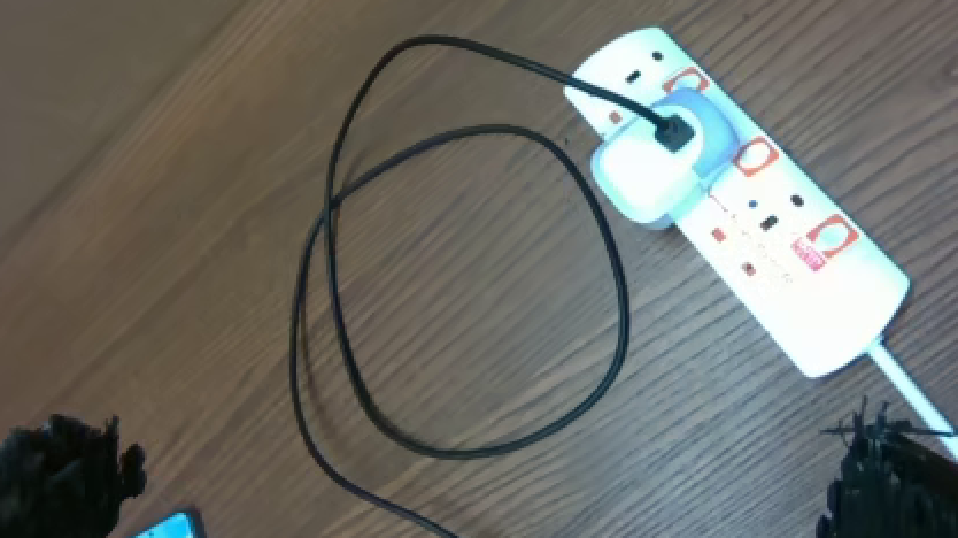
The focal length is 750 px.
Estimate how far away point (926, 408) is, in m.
0.344
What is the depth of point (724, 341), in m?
0.391
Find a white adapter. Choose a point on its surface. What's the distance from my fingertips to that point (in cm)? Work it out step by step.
Where the fingertips would meet: pixel (480, 461), depth ≈ 9.5 cm
White adapter: pixel (819, 283), depth ≈ 35.4 cm
Ahead = object depth − fingertip depth = 35.4 − 9.5 = 25.9 cm
Right of the fingertips ≈ 16.0 cm
Down from the fingertips ≈ 1.1 cm
Straight-line distance = √(ahead² + right² + down²) = √(25.9² + 16.0² + 1.1²) = 30.5 cm
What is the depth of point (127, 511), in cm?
53.3
